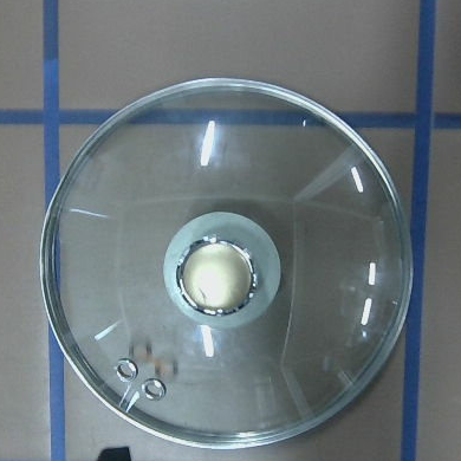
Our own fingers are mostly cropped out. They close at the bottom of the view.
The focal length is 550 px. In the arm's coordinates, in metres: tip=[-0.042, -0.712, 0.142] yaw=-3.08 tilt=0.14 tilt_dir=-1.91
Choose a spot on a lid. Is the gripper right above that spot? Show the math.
Lid: pixel (261, 377)
Where the gripper would land: (258, 356)
Error right in the image: about 0.002 m
Error up in the image: about -0.014 m
Image right, in the arm's axes = (cos(yaw), sin(yaw)) = (cos(-3.08), sin(-3.08)) = (-0.998, -0.062)
Image up, in the arm's axes = (-sin(yaw), cos(yaw)) = (0.062, -0.998)
Move = error right * image right + error up * image up = 0.002 * (-0.998, -0.062) + (-0.014) * (0.062, -0.998) = (-0.003, 0.014) m
New position = tip + move = (-0.042, -0.712) + (-0.003, 0.014) = (-0.045, -0.698) m
Length of the move = sqrt((-0.003)^2 + 0.014^2) = 0.014 m
Lined up (within 0.02 m)? 0.014 < 0.02, so yes
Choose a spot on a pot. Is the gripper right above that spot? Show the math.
Pot: pixel (108, 187)
Where the gripper would land: (258, 356)
Error right in the image: about -0.091 m
Error up in the image: about 0.109 m
Image right, in the arm's axes = (cos(yaw), sin(yaw)) = (cos(-3.08), sin(-3.08)) = (-0.998, -0.062)
Image up, in the arm's axes = (-sin(yaw), cos(yaw)) = (0.062, -0.998)
Move = error right * image right + error up * image up = -0.091 * (-0.998, -0.062) + 0.109 * (0.062, -0.998) = (0.098, -0.103) m
New position = tip + move = (-0.042, -0.712) + (0.098, -0.103) = (0.056, -0.815) m
Length of the move = sqrt(0.098^2 + (-0.103)^2) = 0.142 m
Lined up (within 0.02 m)? 0.142 >= 0.02, so no
